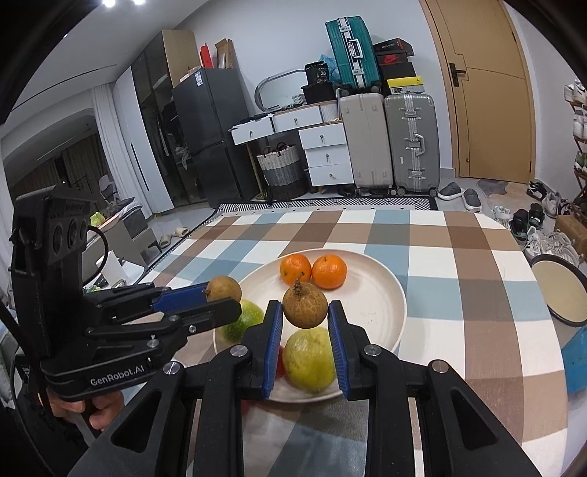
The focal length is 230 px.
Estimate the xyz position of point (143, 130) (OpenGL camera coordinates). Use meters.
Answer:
(-2.368, 1.819, -2.311)

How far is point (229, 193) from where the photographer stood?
232.0cm

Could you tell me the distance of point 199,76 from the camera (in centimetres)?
153.8

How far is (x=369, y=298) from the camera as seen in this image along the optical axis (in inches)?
10.27

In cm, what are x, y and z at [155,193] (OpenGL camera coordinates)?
(-242.7, 97.1, -298.6)

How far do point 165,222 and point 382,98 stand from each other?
3.061m

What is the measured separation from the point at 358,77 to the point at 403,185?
0.969m

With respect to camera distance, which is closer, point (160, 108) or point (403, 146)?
point (403, 146)

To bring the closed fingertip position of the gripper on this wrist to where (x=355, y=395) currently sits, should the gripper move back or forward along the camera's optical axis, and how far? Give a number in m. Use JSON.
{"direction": "back", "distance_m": 0.063}

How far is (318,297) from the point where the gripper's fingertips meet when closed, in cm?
1.3

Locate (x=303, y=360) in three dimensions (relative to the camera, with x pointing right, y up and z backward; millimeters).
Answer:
(0, -85, -164)

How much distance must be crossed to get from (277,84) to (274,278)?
91.93 inches

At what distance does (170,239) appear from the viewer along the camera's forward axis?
2026mm

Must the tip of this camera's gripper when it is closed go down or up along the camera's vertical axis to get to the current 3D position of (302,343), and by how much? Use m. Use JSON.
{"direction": "down", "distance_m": 0.037}

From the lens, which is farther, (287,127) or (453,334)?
(287,127)

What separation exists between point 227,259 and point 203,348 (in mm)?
208

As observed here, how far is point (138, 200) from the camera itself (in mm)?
3063

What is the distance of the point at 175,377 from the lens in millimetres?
61

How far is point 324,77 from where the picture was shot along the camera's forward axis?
56.56 inches

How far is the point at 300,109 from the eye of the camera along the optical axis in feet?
5.292

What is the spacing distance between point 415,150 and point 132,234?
2.393 metres

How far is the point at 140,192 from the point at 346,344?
4.277 metres

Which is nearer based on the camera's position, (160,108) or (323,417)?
(323,417)

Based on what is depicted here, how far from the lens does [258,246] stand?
1.454ft

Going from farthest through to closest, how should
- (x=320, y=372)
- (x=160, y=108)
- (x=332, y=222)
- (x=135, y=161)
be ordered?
(x=135, y=161)
(x=160, y=108)
(x=332, y=222)
(x=320, y=372)

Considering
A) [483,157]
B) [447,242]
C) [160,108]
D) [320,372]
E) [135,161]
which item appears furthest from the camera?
[135,161]

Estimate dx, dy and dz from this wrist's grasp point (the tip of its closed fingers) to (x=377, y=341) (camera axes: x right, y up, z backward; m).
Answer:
(0.074, -0.053, -0.080)
